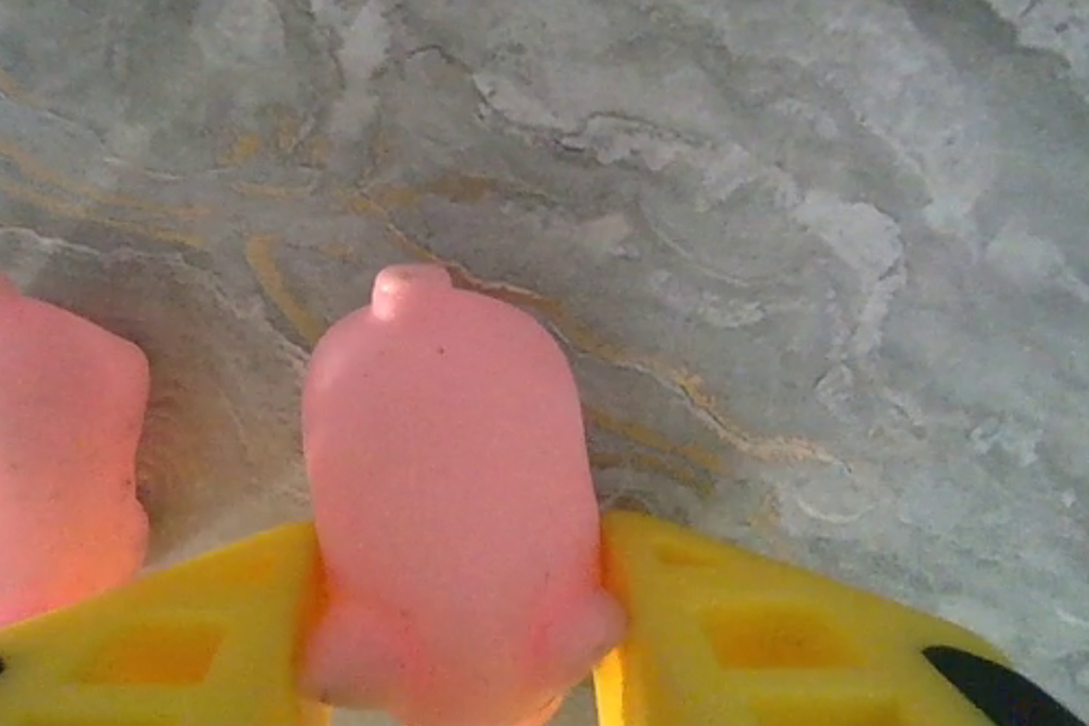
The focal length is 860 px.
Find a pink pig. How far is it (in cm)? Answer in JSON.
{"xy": [472, 609], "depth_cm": 7.3}
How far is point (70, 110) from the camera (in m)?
0.103
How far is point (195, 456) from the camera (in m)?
0.103
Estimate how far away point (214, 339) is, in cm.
10.3
